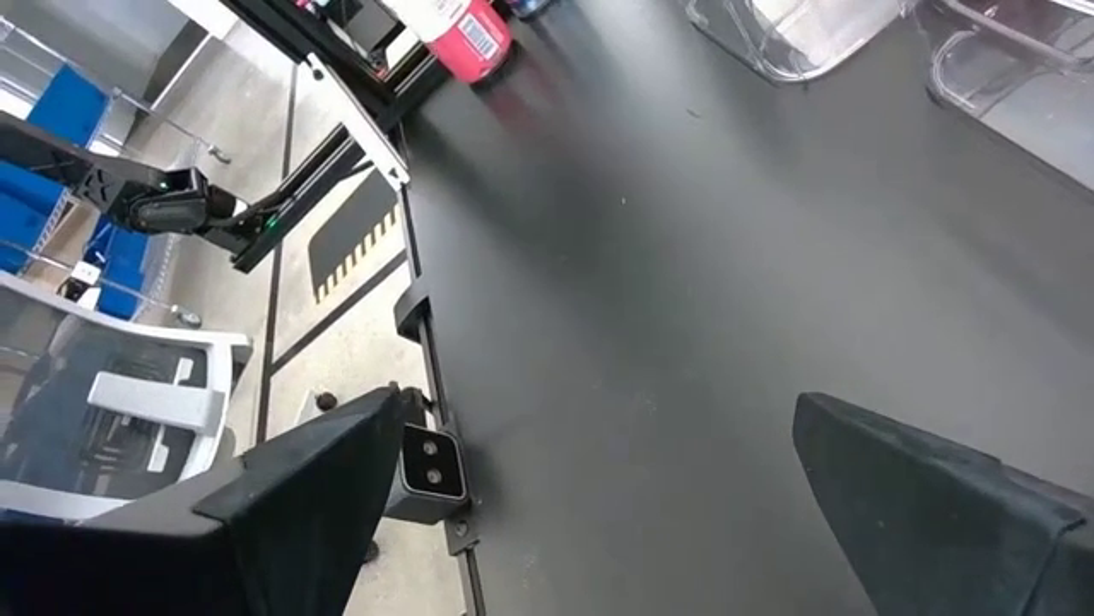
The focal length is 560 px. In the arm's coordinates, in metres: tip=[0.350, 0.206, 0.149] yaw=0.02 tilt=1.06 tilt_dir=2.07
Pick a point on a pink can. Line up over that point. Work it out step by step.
Pink can: at (462, 28)
Going straight down, the gripper lands at: (828, 512)
Error right in the picture ≈ -0.179 m
Error up in the picture ≈ 0.403 m
Picture right, in the arm's axes = (cos(yaw), sin(yaw)) = (cos(0.02), sin(0.02)) = (1.000, 0.020)
Picture up, in the arm's axes = (-sin(yaw), cos(yaw)) = (-0.020, 1.000)
Move = error right × picture right + error up × picture up = -0.179 × (1.000, 0.020) + 0.403 × (-0.020, 1.000) = (-0.187, 0.399) m
Goal = tip + move = (0.350, 0.206) + (-0.187, 0.399) = (0.163, 0.605) m
Distance to move = √((-0.187)² + 0.399²) = 0.441 m
Lined up before moving (within 0.02 m)? 0.441 ≥ 0.02, so no
